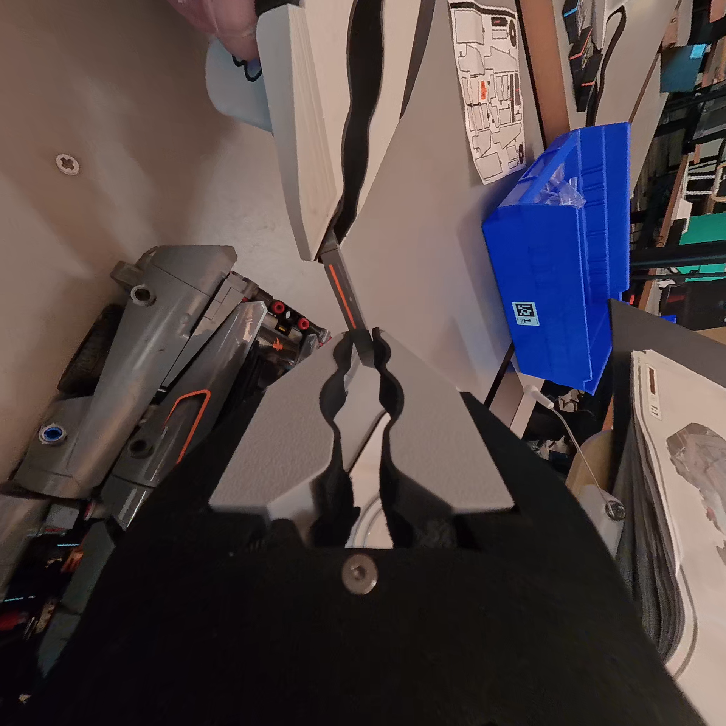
Q1. Can you estimate how far pixel 72,253 is from pixel 266,29? (in mm)
A1. 134

Q2. Camera-wise, pixel 46,279 or pixel 16,516, which is closer?
A2. pixel 16,516

Q3. How much distance lies between pixel 46,279 and pixel 99,354, point to point? (in mm)
A3. 55

Q4. distance camera pixel 99,354
(in mm)
A4. 122

Q5. In this image, which is closer: pixel 266,29 or pixel 485,184?
A5. pixel 266,29

